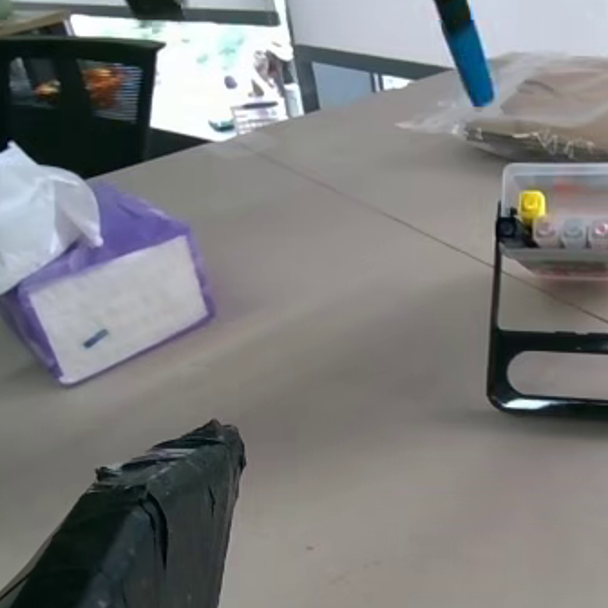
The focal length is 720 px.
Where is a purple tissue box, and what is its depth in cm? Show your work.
Pixel: (113, 301)
Edge pixels: (41, 361), (179, 222)
Span in the image = sqrt((179 - 41)^2 + (361 - 222)^2) = 196 px
Real span: about 9.6 cm
Depth = focal length * real span / span in the image = 720 * 9.6 / 196 = 35.3 cm
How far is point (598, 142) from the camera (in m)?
0.48
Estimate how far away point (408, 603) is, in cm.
22.7
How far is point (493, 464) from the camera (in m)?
0.28
